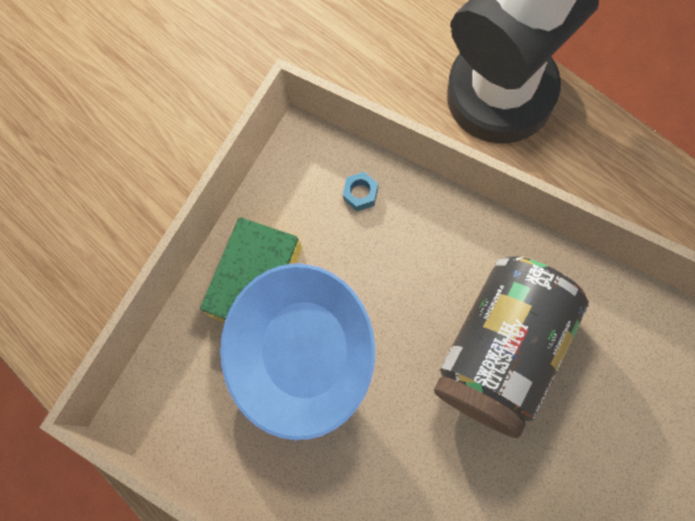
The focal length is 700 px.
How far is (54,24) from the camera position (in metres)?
0.789

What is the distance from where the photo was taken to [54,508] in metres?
1.521

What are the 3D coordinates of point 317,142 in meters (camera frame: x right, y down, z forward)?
(-0.031, -0.123, 0.724)

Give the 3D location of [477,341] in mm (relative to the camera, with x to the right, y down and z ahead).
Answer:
(107, 67, 583)

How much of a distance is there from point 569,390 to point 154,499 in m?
0.373

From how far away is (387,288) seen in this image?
0.679 m

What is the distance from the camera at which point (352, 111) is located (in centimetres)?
67.5

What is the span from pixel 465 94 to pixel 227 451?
1.356ft

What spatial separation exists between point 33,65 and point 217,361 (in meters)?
0.408

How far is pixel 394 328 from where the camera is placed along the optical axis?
2.194 feet

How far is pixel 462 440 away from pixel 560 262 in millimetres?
191

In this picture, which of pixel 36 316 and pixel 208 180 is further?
pixel 36 316

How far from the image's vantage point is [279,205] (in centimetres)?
70.9

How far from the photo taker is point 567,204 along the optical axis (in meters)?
0.619

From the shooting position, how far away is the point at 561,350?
587 mm
